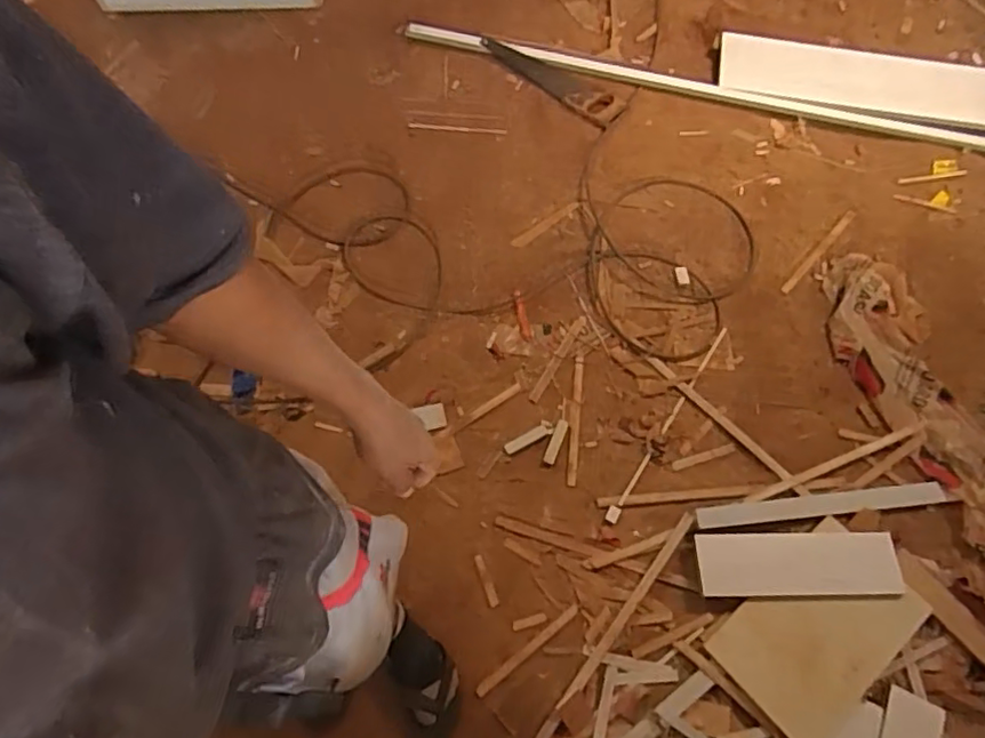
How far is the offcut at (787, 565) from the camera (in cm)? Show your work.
Opposite edges: (698, 566), (899, 564)
True size ≈ 36.4 cm
Size in the image = √((899 − 698)² + (566 − 564)²) = 201 px
Focal length ≈ 660 px
Distance from the camera = focal length × true size / size in the image = 660 × 36.4 / 201 = 119.5 cm
